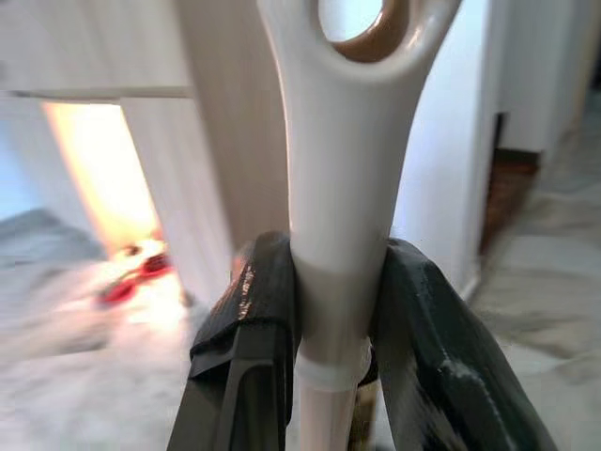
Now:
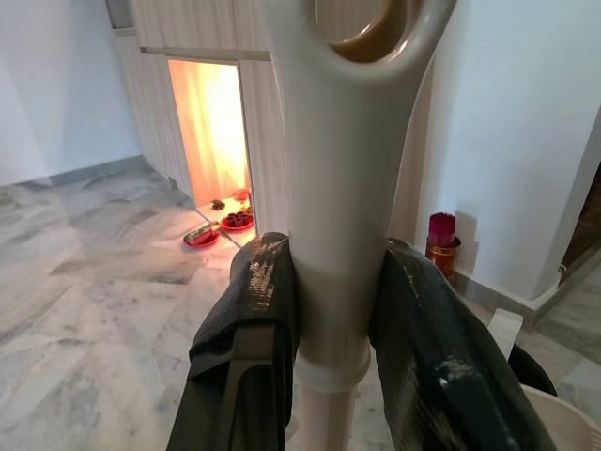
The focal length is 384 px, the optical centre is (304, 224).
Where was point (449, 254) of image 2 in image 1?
hidden
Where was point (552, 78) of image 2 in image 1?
[434, 82]
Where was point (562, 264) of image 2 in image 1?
[478, 255]
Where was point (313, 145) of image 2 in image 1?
moved
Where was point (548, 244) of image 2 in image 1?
[462, 240]
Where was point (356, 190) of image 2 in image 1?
moved
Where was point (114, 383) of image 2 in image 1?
out of view
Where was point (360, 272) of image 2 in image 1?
on the gripper
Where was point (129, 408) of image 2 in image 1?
out of view
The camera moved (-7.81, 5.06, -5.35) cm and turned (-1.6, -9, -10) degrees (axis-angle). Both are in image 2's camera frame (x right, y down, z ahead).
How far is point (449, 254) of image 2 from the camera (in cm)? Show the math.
Match in image 1: hidden, so can't triangulate
Depth ≈ 115.7 cm
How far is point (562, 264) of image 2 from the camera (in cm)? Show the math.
Match in image 1: (478, 255)
Lens distortion: small
With the camera's turn undone = (478, 255) rotated by (1.6, 9, 10) degrees = (548, 284)
Parallax in y = 284 − 264 = 20 px
Pixels from centre = 284 − 224 = 60 px
Depth = (focal length × move down − pixels from centre × move ahead) ÷ parallax = (384 × 5.06 − 60 × (-5.35)) ÷ 20 = (1943.04 − (-321)) ÷ 20 = 2264.04 ÷ 20 = 113.2 cm
